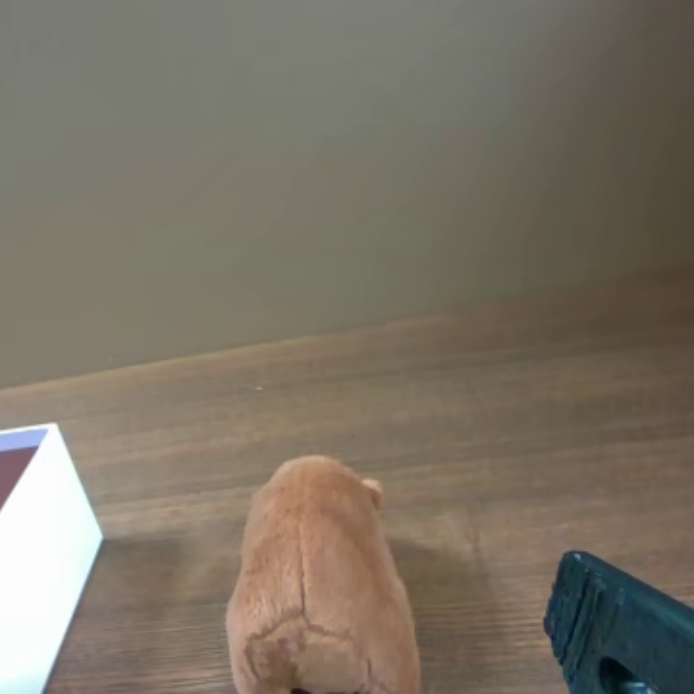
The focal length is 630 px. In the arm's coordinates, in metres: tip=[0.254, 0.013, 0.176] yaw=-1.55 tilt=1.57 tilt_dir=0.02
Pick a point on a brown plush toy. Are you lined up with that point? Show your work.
Brown plush toy: at (320, 615)
Going straight down, the gripper lands: below the image
Gap right in the image: about -0.002 m
Gap up in the image: about 0.104 m
Image right, in the arm's axes = (cos(yaw), sin(yaw)) = (cos(-1.55), sin(-1.55)) = (0.021, -1.000)
Image up, in the arm's axes = (-sin(yaw), cos(yaw)) = (1.000, 0.021)
Move = gap right * image right + gap up * image up = -0.002 * (0.021, -1.000) + 0.104 * (1.000, 0.021) = (0.104, 0.004) m
Target = tip + move = (0.254, 0.013) + (0.104, 0.004) = (0.358, 0.017) m
Length of the move = sqrt(0.104^2 + 0.004^2) = 0.104 m
Lined up (within 0.02 m)? 0.104 >= 0.02, so no
